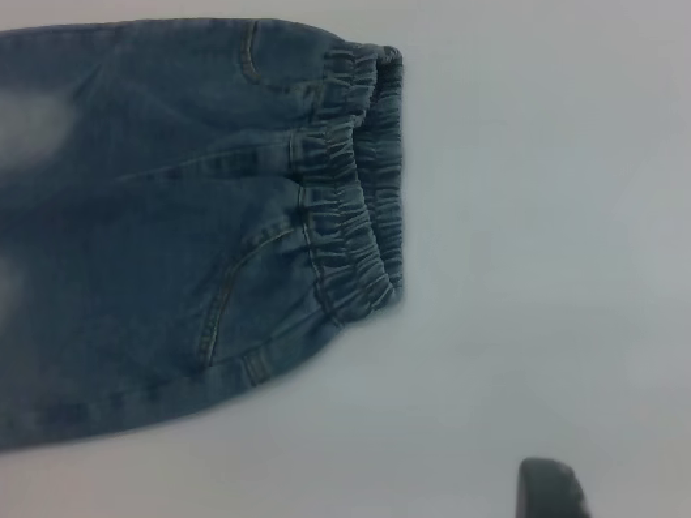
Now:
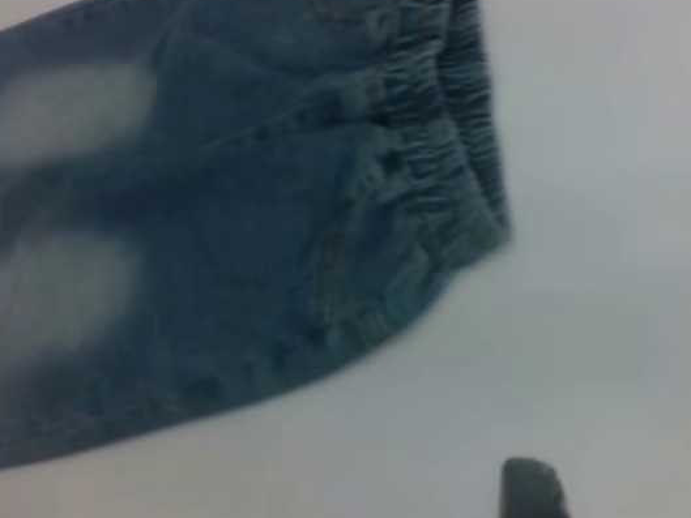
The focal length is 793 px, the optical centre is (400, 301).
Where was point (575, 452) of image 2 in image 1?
[438, 508]
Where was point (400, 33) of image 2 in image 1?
[324, 104]
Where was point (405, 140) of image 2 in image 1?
[314, 198]
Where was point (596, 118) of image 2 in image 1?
[494, 203]
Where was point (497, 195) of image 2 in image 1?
[394, 259]
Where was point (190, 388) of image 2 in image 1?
[51, 411]
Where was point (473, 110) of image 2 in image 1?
[382, 182]
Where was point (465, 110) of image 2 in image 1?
[375, 180]
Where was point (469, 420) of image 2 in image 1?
[338, 469]
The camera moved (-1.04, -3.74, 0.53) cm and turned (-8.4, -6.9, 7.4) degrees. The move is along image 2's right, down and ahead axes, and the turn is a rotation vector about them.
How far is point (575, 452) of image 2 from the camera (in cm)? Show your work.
In image 1: (438, 508)
Lens distortion: small
With the camera's turn undone = (438, 508) rotated by (8.4, 6.9, -7.4) degrees = (551, 377)
Disparity in y = 377 − 452 = -75 px
Pixels from centre = 377 − 301 = 76 px
Depth = (focal length × move down − pixels from centre × move ahead) ÷ disparity = (793 × (-3.74) − 76 × 0.53) ÷ (-75) = (-2965.82 − 40.28) ÷ (-75) = -3006.1 ÷ (-75) = 40.1 cm
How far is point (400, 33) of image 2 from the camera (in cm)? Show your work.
In image 1: (324, 104)
Lens distortion: small
With the camera's turn undone = (324, 104) rotated by (8.4, 6.9, -7.4) degrees = (385, -17)
Disparity in y = -17 − 33 = -50 px
Pixels from centre = -17 − 301 = -318 px
Depth = (focal length × move down − pixels from centre × move ahead) ÷ disparity = (793 × (-3.74) − (-318) × 0.53) ÷ (-50) = (-2965.82 − (-168.54)) ÷ (-50) = -2797.28 ÷ (-50) = 55.9 cm
